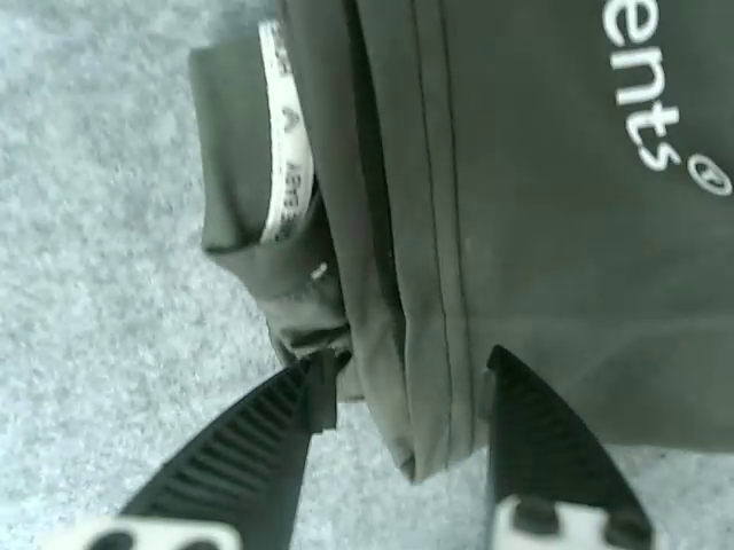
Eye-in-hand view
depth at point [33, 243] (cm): 15.5
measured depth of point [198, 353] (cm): 17.3
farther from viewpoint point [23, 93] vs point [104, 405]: point [104, 405]
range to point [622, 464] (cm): 19.6
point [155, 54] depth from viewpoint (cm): 13.6
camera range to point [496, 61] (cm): 12.5
